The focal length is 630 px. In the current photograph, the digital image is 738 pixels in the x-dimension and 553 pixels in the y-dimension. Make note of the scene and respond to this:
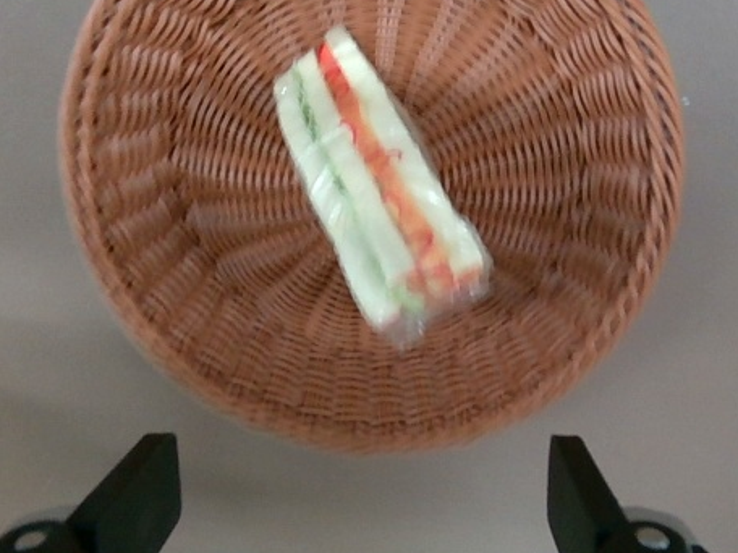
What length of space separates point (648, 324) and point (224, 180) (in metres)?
0.262

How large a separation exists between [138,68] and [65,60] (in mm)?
70

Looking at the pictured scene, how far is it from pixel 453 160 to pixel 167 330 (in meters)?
0.177

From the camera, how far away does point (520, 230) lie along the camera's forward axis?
13.44 inches

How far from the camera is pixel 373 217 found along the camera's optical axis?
0.244 m

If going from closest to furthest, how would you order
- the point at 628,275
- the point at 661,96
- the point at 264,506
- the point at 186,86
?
1. the point at 661,96
2. the point at 628,275
3. the point at 186,86
4. the point at 264,506

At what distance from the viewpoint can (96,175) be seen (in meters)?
0.310

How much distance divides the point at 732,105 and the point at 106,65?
313 mm

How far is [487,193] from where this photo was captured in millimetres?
335

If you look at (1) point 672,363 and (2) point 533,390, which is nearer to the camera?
(2) point 533,390

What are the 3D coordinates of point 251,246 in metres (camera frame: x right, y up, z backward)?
(-0.065, 0.017, -0.359)

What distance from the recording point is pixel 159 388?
0.423 meters

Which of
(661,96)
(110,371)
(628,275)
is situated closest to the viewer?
(661,96)

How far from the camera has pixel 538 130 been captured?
317mm

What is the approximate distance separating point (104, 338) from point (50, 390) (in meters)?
0.058

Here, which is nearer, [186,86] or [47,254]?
[186,86]

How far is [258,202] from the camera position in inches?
13.77

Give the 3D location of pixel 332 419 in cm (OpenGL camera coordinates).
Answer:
(-2.0, -7.9, -35.5)

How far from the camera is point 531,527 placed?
44.0cm

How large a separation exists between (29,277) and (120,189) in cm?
12.0

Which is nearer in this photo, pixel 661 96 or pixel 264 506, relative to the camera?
pixel 661 96

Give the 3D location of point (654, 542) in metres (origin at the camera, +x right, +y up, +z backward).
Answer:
(0.046, -0.043, -0.101)

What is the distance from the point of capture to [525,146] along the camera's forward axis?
1.057ft
